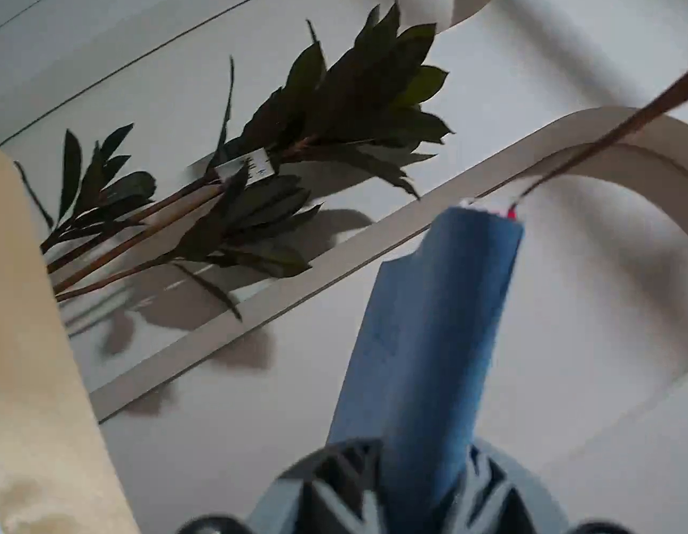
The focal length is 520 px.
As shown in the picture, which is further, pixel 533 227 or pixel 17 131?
pixel 17 131

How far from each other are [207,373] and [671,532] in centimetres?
129.6

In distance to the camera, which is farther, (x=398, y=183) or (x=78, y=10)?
(x=78, y=10)

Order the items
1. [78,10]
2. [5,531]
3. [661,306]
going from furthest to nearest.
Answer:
[78,10]
[661,306]
[5,531]

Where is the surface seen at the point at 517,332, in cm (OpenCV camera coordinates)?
(48.8, 18.6, 142.9)

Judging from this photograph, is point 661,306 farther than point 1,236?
Yes

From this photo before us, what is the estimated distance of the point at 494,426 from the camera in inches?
52.88

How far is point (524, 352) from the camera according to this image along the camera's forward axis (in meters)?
1.40

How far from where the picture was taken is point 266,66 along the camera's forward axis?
6.406ft

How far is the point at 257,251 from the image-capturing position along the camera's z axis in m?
1.36

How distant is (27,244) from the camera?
1.888ft

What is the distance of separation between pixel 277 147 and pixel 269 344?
22.57 inches

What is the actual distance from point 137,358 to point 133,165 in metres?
0.80

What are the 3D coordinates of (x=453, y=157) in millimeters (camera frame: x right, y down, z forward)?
(305, -316, 1462)

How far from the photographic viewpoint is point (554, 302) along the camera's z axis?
1.44 metres

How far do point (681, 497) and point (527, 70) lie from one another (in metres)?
1.26

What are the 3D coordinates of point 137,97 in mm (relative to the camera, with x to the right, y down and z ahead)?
(-801, -650, 2024)

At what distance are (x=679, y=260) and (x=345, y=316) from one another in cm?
101.9

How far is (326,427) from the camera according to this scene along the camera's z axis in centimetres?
143.1

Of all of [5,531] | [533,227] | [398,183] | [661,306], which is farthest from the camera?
[533,227]

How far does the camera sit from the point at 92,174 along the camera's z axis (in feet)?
4.11

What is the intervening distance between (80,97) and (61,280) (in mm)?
1052

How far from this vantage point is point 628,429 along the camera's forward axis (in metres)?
1.12
